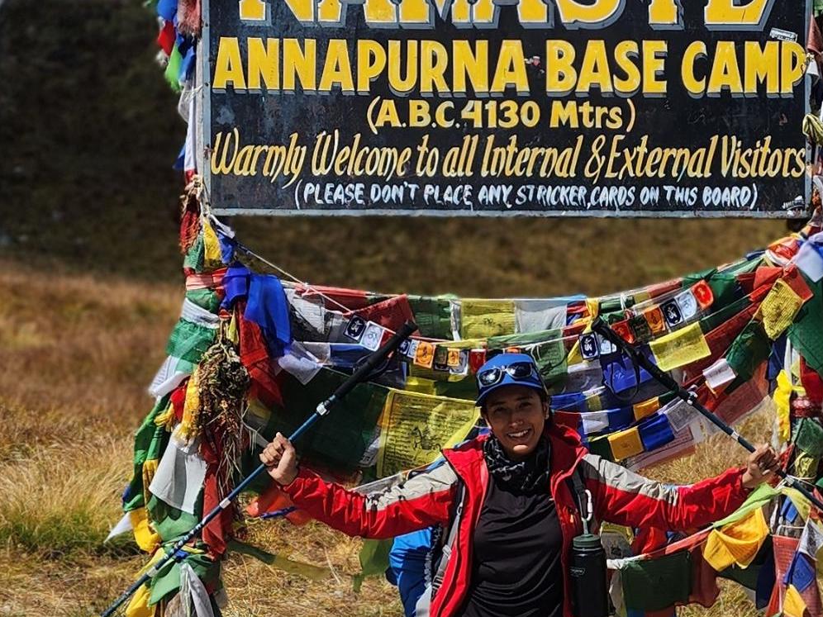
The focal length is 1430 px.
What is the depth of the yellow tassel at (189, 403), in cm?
600.8
